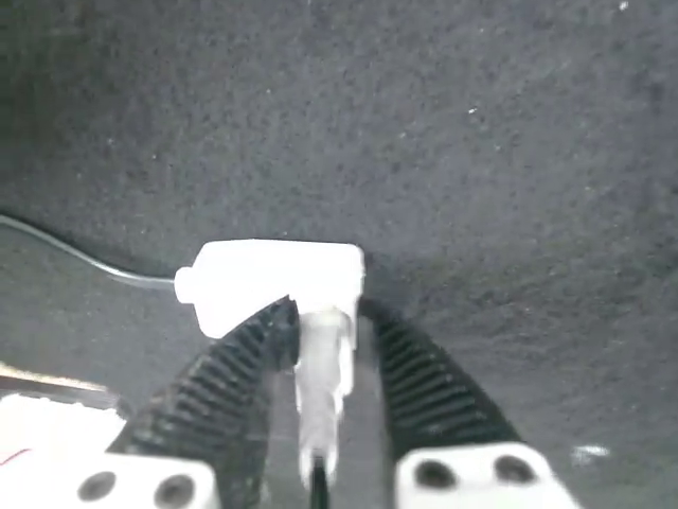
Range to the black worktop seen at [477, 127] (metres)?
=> 0.121 metres
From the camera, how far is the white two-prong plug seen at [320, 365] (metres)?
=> 0.124 metres
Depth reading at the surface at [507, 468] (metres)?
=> 0.077 metres
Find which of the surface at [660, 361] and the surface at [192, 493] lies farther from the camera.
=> the surface at [660, 361]
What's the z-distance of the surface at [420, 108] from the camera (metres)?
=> 0.121 metres
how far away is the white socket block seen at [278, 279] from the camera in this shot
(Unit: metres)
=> 0.139 metres
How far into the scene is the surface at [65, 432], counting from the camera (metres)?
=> 0.205 metres
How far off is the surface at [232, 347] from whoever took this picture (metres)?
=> 0.109 metres
